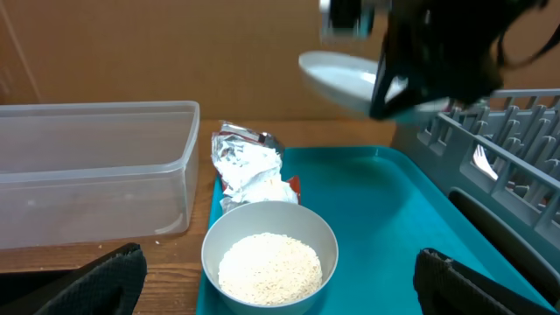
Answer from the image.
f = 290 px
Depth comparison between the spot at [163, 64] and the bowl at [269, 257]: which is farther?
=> The spot at [163, 64]
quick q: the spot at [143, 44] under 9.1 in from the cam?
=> No
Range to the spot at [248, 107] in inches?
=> 24.1 in
